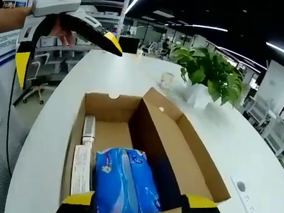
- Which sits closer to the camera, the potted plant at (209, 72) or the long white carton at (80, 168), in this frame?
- The long white carton, I think.
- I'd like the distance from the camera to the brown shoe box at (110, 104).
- Roughly 35.4 centimeters from the viewpoint.
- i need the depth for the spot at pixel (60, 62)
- I'd say 193.5 centimeters.
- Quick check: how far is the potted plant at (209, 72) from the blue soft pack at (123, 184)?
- 54.5 centimeters
